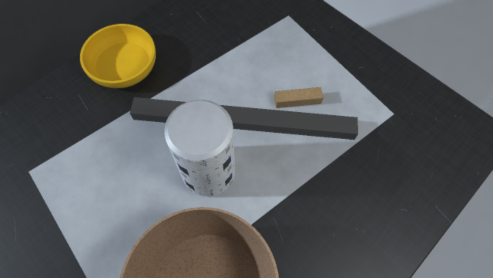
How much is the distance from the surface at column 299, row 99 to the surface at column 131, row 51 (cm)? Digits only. 25.4
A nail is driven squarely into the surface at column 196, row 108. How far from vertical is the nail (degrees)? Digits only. 0
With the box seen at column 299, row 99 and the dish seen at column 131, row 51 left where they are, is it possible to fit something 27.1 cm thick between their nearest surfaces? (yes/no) No.
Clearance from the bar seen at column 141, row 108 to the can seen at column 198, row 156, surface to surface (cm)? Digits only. 3.0
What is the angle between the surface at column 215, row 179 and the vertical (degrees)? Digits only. 0
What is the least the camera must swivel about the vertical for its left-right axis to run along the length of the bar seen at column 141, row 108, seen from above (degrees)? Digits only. 6
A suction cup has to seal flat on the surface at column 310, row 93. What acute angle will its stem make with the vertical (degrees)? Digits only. 0
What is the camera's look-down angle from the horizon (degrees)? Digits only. 64
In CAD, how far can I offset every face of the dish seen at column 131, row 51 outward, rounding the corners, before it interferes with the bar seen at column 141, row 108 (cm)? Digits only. 2.1
